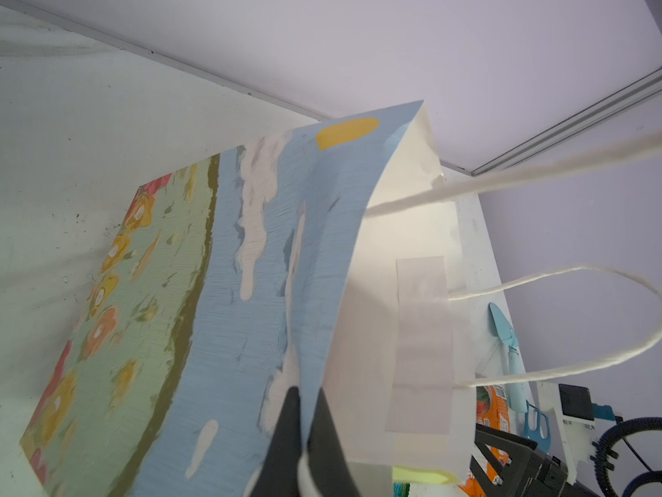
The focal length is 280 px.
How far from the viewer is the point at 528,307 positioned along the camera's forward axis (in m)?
0.73

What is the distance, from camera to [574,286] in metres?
0.66

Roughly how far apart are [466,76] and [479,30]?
8.2 cm

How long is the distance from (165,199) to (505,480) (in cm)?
40.8

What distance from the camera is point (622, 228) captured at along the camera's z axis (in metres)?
0.61

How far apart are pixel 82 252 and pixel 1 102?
0.538 ft

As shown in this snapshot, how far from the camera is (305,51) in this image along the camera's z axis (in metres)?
0.41

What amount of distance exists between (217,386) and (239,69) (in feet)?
1.50

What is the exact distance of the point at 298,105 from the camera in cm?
50.1

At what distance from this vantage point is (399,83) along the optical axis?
495 mm

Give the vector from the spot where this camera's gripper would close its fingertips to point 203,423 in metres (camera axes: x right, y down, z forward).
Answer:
(-0.039, 0.012, 0.004)

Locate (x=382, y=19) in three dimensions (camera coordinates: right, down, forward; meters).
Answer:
(0.069, -0.297, 0.389)

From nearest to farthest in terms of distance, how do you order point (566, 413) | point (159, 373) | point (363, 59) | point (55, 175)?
point (159, 373) → point (55, 175) → point (566, 413) → point (363, 59)

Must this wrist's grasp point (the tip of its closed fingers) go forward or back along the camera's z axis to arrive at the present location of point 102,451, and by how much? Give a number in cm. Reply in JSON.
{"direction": "forward", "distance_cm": 2.5}

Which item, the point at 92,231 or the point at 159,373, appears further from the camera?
the point at 92,231

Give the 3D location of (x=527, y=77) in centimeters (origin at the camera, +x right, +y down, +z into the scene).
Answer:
(34.9, -28.8, 52.8)

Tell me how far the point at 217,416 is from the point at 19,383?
0.25 metres

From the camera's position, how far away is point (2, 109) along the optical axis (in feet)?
0.82

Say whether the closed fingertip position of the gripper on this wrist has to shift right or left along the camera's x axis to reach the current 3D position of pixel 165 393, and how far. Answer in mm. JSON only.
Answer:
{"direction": "left", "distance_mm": 64}

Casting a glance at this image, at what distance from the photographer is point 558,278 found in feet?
2.25

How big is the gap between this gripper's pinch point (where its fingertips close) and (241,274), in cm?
5.9

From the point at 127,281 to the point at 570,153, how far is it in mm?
872

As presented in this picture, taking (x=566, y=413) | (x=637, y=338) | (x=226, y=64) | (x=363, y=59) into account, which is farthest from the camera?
(x=637, y=338)

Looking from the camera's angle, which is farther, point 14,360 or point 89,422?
point 14,360

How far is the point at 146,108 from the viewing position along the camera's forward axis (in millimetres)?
331

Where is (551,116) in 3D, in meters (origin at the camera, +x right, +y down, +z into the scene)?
(0.474, -0.269, 0.643)

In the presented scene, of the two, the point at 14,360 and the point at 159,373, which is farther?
the point at 14,360
